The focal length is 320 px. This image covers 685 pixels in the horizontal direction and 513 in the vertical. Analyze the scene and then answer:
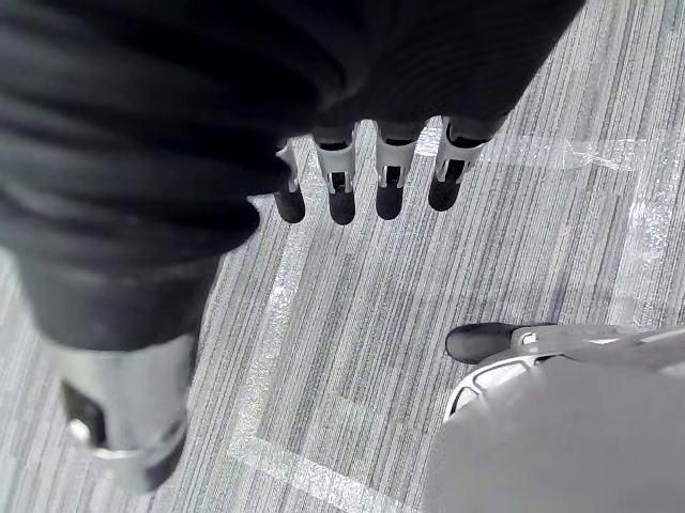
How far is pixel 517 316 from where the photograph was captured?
0.514 meters

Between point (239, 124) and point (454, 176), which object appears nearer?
point (239, 124)

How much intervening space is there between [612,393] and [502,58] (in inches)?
7.05

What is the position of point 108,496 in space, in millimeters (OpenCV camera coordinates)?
(-492, 498, 699)

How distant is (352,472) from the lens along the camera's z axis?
21.97 inches

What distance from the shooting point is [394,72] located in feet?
0.224

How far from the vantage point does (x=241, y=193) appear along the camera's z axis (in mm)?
62

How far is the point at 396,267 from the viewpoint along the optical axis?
578mm

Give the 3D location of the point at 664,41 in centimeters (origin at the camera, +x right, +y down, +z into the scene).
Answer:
(53.5, -37.0, 50.2)

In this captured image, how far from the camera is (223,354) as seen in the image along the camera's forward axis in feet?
2.155

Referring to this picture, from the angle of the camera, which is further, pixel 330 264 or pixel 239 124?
pixel 330 264

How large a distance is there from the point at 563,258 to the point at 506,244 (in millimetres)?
83

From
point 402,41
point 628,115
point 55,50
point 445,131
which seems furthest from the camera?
point 628,115

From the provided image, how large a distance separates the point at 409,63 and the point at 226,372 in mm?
676

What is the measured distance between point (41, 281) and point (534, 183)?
2.056 feet

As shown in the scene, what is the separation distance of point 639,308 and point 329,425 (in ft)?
1.705

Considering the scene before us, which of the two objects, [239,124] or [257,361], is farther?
[257,361]

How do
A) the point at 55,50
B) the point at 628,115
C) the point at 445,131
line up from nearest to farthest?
the point at 55,50 < the point at 445,131 < the point at 628,115

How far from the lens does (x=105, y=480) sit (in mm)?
706

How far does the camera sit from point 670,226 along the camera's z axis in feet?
1.555

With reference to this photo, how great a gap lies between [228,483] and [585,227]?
0.770 metres

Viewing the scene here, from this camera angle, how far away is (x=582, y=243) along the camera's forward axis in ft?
1.651

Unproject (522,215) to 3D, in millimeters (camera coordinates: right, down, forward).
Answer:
(309, -88, 531)
